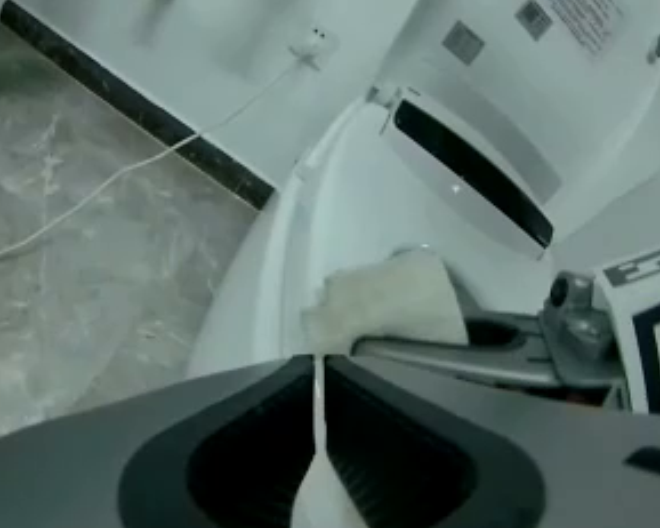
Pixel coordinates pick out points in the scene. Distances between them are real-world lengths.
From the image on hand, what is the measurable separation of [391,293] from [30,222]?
67.5cm

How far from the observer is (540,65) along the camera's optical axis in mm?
386

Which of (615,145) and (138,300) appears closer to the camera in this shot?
(615,145)

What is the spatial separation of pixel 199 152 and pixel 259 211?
0.731ft

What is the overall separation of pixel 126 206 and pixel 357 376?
2.399 feet

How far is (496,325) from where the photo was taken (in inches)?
7.99

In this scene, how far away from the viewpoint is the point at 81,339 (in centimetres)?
49.2

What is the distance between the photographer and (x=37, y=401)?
1.332 ft

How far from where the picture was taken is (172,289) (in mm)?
642

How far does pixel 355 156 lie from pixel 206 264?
489 mm

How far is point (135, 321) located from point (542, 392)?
2.000 ft

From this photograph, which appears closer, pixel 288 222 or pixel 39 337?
pixel 288 222

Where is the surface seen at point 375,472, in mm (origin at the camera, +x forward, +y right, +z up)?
(94, 13, -59)

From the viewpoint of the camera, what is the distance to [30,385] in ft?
1.341

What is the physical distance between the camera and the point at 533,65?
0.387 m

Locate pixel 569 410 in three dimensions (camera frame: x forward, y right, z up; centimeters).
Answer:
(7.5, 5.8, -3.8)

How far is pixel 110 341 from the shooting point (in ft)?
1.709

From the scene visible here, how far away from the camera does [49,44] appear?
2.168ft

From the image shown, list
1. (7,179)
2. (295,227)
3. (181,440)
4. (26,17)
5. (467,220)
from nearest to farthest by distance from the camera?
(181,440), (295,227), (467,220), (7,179), (26,17)

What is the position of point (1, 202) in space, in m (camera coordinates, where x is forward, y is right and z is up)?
(0.486, -0.618, 0.087)

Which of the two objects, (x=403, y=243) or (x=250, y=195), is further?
(x=250, y=195)

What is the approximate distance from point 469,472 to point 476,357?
10.6 centimetres

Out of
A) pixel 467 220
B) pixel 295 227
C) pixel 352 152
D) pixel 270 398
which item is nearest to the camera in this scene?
pixel 270 398
